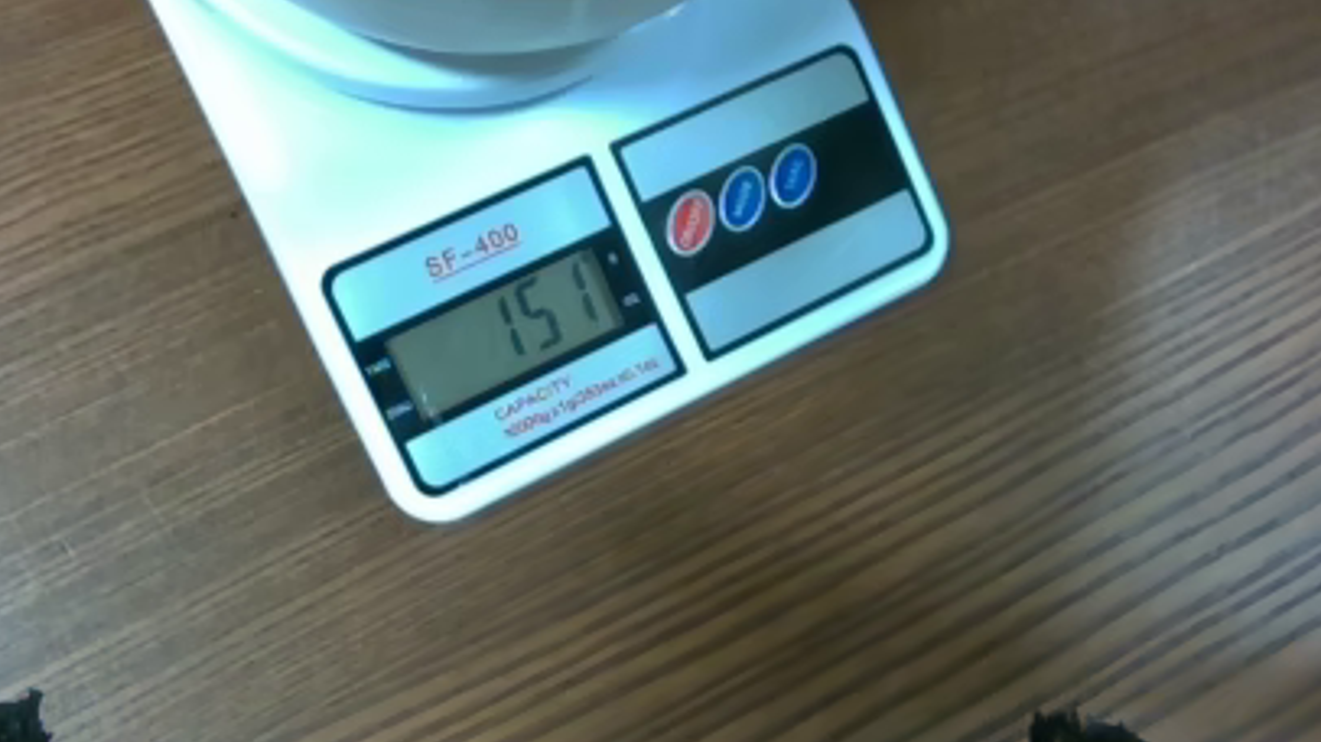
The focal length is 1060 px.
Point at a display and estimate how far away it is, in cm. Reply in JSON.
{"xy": [535, 317], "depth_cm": 24.1}
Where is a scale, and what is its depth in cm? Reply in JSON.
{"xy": [577, 226], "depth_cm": 24.3}
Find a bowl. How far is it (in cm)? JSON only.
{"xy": [418, 4], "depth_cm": 16.8}
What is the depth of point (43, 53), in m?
0.247
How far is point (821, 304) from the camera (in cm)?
25.6
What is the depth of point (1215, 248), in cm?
29.6
